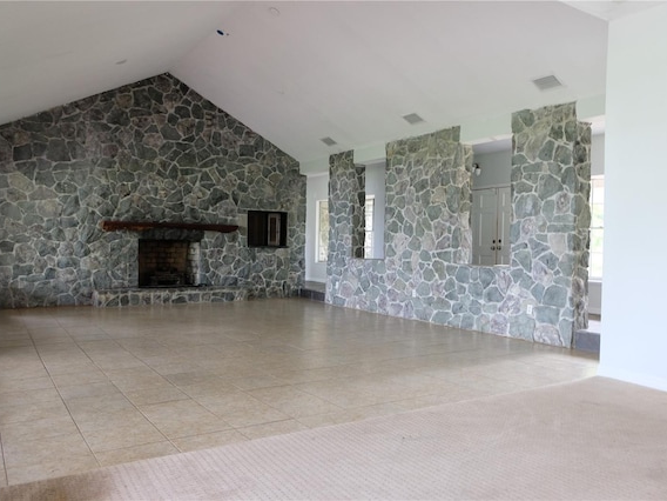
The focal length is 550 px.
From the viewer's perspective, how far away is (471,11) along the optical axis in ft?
18.2

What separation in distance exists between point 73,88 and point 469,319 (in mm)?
6670

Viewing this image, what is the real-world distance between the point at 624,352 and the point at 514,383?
2.88 feet

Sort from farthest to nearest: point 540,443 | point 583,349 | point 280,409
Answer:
point 583,349 → point 280,409 → point 540,443

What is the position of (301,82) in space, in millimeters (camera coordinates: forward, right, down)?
(8475, -492, -2560)

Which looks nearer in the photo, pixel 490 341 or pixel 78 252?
pixel 490 341

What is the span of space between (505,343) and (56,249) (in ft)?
23.8

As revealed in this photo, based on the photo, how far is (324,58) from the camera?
7548 millimetres

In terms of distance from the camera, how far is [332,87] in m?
8.23

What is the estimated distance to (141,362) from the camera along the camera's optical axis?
516 cm

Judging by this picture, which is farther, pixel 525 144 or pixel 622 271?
pixel 525 144

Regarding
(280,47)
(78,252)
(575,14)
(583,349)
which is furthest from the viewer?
(78,252)

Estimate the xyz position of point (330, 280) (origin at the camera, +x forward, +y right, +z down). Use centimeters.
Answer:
(1043, -5, 57)

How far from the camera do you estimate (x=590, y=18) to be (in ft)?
16.6

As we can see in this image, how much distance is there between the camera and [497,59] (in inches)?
240

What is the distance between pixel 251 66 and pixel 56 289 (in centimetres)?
487

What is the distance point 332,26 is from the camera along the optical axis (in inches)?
268

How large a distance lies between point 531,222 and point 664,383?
9.82ft

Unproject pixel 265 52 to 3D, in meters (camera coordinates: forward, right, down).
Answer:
(8.03, -0.98, -2.86)

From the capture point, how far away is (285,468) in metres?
2.65

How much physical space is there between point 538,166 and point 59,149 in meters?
7.51

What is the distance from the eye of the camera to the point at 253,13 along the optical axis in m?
7.24

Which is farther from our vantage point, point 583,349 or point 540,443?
point 583,349
